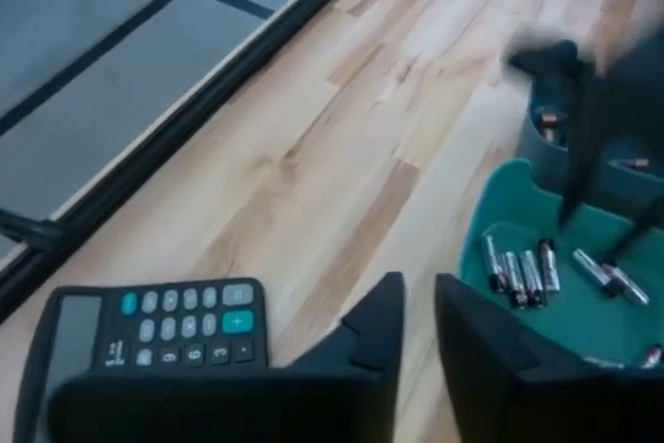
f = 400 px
<question>Rotating the image by a half turn, which half holds the black calculator, left or right?</question>
<answer>right</answer>
<question>Answer true or false: the black calculator is to the right of the silver-and-black battery at [494, 268].</question>
<answer>false</answer>
